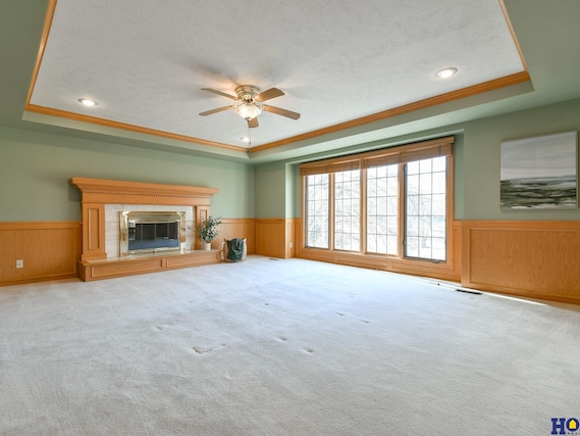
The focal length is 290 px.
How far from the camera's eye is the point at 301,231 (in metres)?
7.17

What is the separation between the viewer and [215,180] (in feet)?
23.0

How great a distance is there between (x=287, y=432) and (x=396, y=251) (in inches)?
179

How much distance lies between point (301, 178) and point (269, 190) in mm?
909

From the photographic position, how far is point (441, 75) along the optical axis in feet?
10.4

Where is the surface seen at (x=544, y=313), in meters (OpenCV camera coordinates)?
(2.75, 1.04, 3.15)

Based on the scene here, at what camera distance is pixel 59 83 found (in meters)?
3.30

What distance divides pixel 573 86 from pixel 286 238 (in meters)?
5.39

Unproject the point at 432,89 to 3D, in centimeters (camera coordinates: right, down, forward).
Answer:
(175, -158, 357)

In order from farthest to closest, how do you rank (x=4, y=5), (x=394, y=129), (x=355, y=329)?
(x=394, y=129) > (x=355, y=329) > (x=4, y=5)

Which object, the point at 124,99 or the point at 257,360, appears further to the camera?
the point at 124,99

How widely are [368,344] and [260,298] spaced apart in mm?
1671

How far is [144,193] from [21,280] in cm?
230

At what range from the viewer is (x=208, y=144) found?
240 inches

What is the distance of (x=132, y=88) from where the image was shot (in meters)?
3.45

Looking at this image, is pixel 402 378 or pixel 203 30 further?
pixel 203 30

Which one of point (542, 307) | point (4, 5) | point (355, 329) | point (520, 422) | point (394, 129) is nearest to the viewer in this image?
point (520, 422)

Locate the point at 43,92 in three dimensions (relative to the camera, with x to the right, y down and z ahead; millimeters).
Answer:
(-3041, -1545, 3555)

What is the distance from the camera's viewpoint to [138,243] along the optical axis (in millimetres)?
5674

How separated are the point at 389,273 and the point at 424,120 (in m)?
2.64

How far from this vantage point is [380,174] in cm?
573

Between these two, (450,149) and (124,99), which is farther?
(450,149)

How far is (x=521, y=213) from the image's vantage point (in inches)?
152
